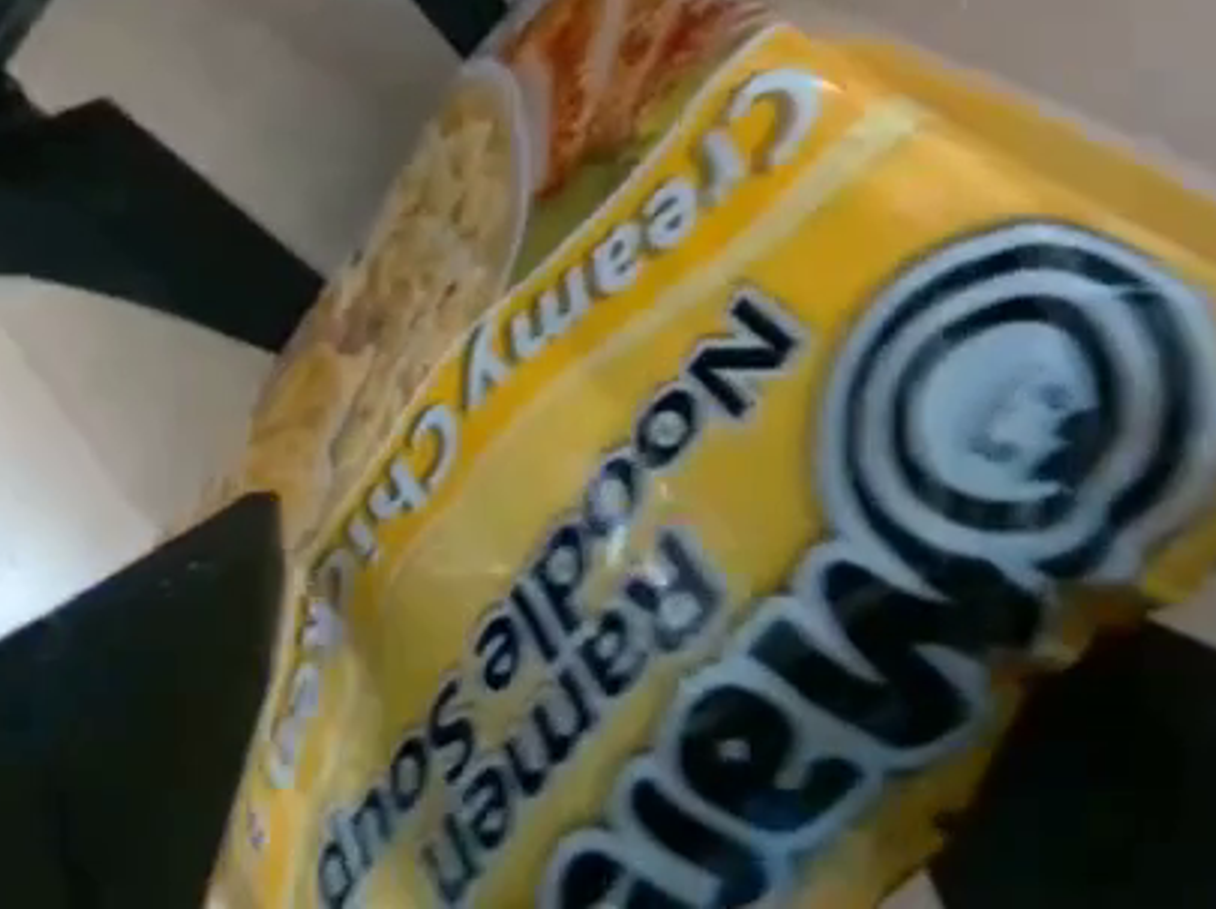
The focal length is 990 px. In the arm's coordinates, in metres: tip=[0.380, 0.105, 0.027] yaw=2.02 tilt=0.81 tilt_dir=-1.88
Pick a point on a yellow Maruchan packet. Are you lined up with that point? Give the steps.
Yellow Maruchan packet: pixel (800, 388)
Spot straight below the gripper: (559, 536)
Gap right in the image ~ 0.034 m
Gap up in the image ~ 0.011 m
Image right, in the arm's axes = (cos(yaw), sin(yaw)) = (cos(2.02), sin(2.02)) = (-0.434, 0.901)
Image up, in the arm's axes = (-sin(yaw), cos(yaw)) = (-0.901, -0.434)
Move = gap right * image right + gap up * image up = 0.034 * (-0.434, 0.901) + 0.011 * (-0.901, -0.434) = (-0.025, 0.026) m
Goal = tip + move = (0.380, 0.105) + (-0.025, 0.026) = (0.355, 0.131) m
Length of the move = sqrt((-0.025)**2 + 0.026**2) = 0.036 m
Lined up (within 0.02 m)? 0.036 >= 0.02, so no
